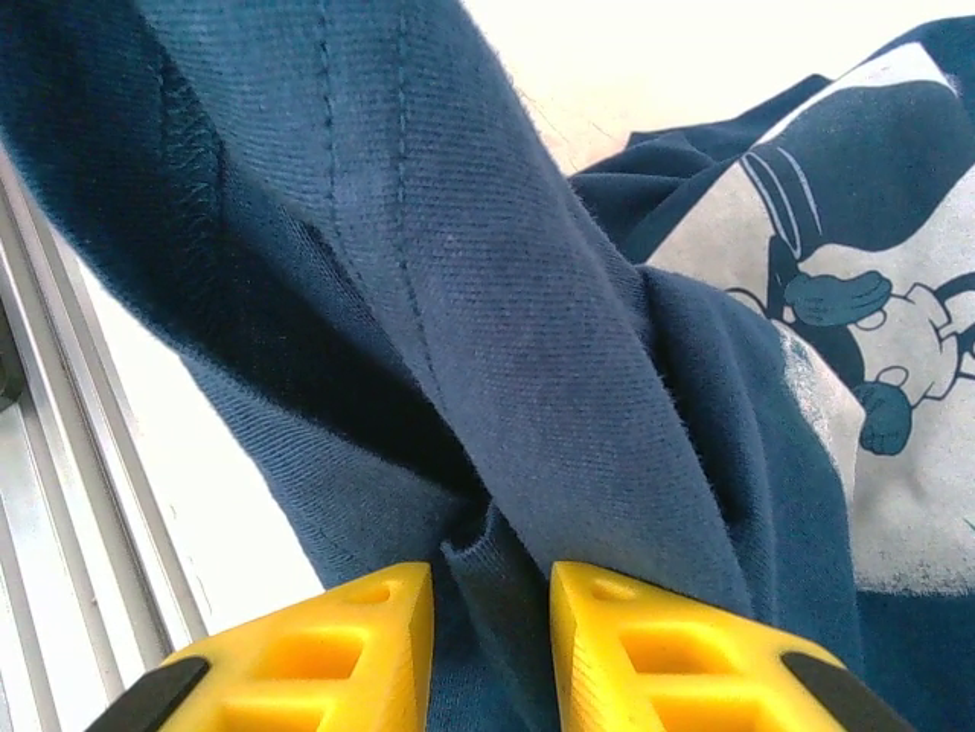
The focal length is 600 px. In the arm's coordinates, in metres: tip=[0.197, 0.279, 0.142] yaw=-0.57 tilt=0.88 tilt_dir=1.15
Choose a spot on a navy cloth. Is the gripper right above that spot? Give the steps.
Navy cloth: at (503, 305)
Spot straight below the gripper: (489, 594)
Gap right in the picture ≈ 0.010 m
Gap up in the picture ≈ 0.028 m
Picture right, in the arm's axes = (cos(yaw), sin(yaw)) = (cos(-0.57), sin(-0.57)) = (0.842, -0.540)
Picture up, in the arm's axes = (-sin(yaw), cos(yaw)) = (0.540, 0.842)
Move = gap right × picture right + gap up × picture up = 0.010 × (0.842, -0.540) + 0.028 × (0.540, 0.842) = (0.024, 0.018) m
New position = tip + move = (0.197, 0.279) + (0.024, 0.018) = (0.221, 0.297) m
Distance to move = √(0.024² + 0.018²) = 0.030 m
Lined up (within 0.02 m)? 0.030 ≥ 0.02, so no
